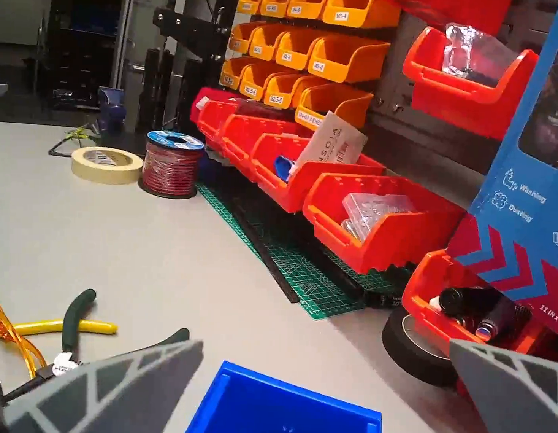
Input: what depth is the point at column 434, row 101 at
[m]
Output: 0.313m.
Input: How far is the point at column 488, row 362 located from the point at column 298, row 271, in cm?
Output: 42.4cm.
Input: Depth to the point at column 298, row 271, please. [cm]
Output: 50.1cm.
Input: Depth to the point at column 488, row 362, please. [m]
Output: 0.080m.
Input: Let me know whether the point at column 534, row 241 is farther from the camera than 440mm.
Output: No.
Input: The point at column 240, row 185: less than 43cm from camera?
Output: No.
